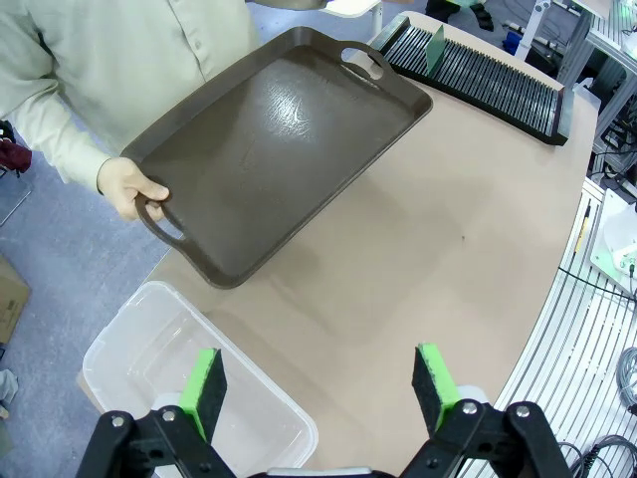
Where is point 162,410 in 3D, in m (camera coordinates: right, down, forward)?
(-0.047, 0.050, 0.093)

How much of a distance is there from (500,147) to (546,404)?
1.762 ft

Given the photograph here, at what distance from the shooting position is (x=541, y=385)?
601 millimetres

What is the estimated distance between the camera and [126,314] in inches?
18.14

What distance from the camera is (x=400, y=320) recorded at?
53.7 cm

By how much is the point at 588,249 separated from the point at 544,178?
0.843ft

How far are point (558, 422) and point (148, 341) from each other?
2.657 feet

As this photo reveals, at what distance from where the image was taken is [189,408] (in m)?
0.099

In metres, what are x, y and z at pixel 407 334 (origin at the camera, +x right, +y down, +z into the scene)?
(0.136, 0.137, 0.528)

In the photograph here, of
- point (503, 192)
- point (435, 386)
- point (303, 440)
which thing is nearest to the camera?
point (435, 386)

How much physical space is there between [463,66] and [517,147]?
233 millimetres

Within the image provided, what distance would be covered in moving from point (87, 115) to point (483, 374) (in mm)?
803

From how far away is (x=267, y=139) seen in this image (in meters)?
0.501

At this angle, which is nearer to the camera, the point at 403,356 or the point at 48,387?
the point at 403,356

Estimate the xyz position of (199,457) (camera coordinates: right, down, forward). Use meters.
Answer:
(-0.030, 0.054, 0.078)

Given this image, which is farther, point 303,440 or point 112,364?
point 112,364

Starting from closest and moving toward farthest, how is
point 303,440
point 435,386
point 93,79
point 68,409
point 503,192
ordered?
point 435,386 < point 303,440 < point 93,79 < point 503,192 < point 68,409

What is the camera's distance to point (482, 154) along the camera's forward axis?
0.639 meters

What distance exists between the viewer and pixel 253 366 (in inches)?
17.28

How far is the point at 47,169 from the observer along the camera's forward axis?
1758 millimetres

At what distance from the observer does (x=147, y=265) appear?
4.926 feet

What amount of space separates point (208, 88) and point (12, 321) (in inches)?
69.80

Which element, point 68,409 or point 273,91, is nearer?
point 273,91
